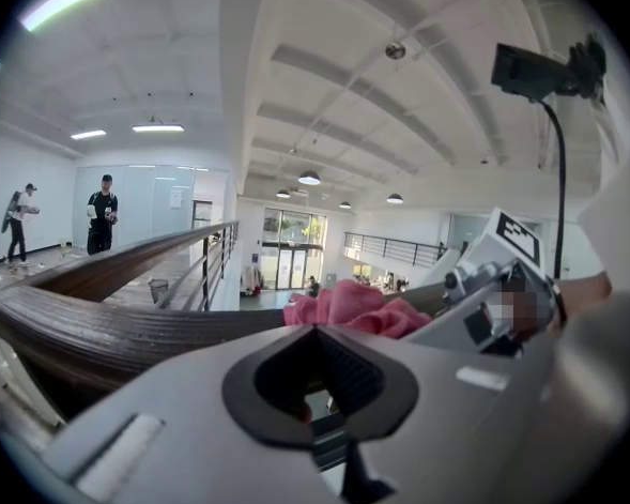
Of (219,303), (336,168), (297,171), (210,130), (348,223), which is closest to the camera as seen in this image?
(219,303)

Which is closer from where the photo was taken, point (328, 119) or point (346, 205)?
point (328, 119)

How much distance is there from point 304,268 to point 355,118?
701.8 cm

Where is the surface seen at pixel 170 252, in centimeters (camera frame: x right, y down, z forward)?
(-53.6, 0.6, 47.5)

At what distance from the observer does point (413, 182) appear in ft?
17.184

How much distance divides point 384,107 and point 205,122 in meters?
4.135

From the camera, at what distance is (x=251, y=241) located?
7088mm

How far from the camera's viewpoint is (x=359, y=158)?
15.727 ft

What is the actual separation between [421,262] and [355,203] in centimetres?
432.7

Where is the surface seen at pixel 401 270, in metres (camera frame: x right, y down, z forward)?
(3.263, 0.706, 5.652)

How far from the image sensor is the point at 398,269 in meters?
5.778

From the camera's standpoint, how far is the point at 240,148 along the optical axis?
1.916 m

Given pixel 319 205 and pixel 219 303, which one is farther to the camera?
pixel 319 205

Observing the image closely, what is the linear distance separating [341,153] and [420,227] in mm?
3810

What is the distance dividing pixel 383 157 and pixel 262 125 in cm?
357.0

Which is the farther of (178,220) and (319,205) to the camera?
(319,205)

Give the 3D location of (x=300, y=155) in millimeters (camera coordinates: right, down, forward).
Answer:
(-458, -3015, 4522)

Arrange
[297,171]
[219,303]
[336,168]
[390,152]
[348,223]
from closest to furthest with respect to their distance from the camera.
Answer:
[219,303] → [390,152] → [336,168] → [297,171] → [348,223]

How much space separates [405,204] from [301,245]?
5198 mm

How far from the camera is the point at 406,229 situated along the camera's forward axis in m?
5.731

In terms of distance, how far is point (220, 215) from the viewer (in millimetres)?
5980

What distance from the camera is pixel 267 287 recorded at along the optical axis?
7.913 metres

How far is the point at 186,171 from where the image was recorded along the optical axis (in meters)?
3.168
